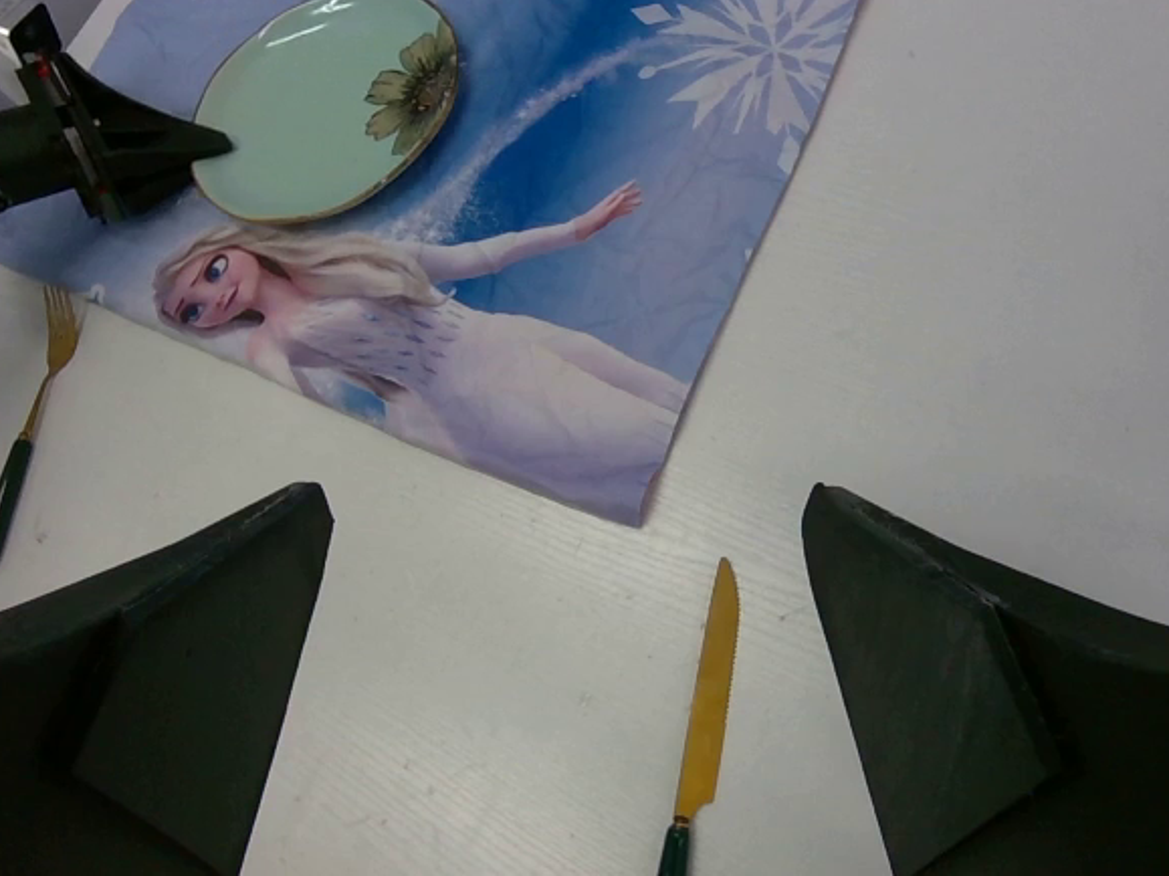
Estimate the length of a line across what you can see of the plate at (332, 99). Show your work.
Actual span: about 19.8 cm
Edges: (209, 196), (440, 14)
Span in the image = sqrt((440 - 209)^2 + (196 - 14)^2) = 294 px
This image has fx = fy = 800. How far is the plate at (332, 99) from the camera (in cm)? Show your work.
Depth = focal length * actual span / span in the image = 800 * 19.8 / 294 = 53.9 cm
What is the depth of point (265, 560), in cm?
12.1
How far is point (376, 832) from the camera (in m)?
0.372
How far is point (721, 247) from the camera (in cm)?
42.9
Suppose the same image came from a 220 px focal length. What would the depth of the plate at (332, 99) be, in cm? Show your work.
Depth = focal length * actual span / span in the image = 220 * 19.8 / 294 = 14.8 cm
